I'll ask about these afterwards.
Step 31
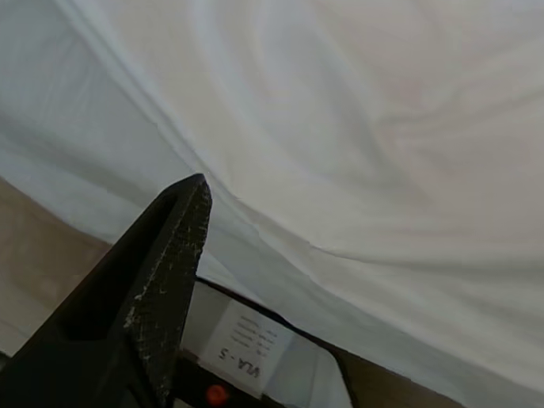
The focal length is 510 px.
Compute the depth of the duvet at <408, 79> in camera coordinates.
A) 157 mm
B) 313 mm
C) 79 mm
B
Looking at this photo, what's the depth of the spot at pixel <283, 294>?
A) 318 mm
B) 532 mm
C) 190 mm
B
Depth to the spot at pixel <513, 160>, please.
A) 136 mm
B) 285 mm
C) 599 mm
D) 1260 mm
B
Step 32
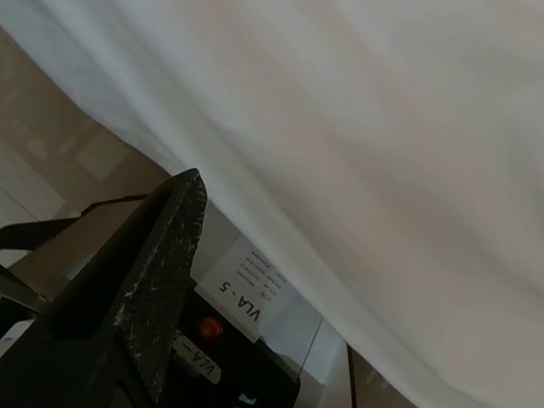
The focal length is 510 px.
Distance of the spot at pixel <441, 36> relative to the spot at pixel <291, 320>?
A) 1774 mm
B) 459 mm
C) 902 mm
B
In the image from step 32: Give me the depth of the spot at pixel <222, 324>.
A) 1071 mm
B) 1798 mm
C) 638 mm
C
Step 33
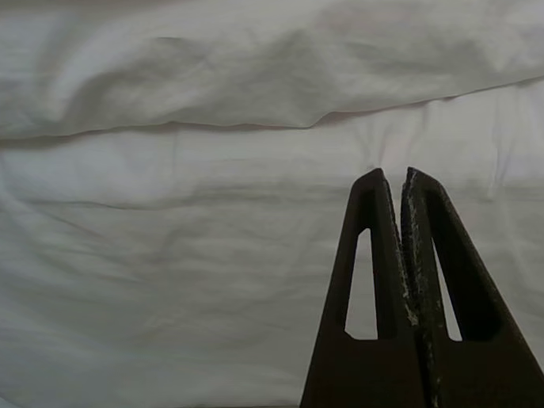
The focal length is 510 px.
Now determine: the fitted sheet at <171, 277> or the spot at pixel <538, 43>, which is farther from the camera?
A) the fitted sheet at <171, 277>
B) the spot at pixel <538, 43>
A
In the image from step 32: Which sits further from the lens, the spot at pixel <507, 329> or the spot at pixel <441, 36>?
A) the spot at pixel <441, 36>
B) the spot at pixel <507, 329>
B
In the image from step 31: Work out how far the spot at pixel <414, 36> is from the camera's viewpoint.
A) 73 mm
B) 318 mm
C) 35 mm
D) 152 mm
B
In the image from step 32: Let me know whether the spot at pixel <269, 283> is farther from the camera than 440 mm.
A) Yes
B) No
A
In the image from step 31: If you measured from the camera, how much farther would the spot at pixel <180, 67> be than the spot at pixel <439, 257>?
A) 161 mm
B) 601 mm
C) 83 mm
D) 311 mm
C
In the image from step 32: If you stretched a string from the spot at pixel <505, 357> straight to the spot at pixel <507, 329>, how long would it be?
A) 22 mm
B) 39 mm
A
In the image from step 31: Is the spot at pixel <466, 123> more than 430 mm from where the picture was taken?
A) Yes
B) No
B
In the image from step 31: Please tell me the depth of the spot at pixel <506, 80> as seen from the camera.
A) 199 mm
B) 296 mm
B
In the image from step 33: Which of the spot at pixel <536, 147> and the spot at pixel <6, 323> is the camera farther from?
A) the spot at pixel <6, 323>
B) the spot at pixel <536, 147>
A
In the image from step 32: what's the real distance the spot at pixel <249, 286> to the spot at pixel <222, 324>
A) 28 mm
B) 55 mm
B
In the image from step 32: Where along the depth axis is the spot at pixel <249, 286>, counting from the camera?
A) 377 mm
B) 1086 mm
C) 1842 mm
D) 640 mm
D
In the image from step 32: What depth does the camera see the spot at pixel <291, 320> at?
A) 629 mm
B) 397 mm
A
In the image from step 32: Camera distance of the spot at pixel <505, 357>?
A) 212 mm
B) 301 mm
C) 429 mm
B
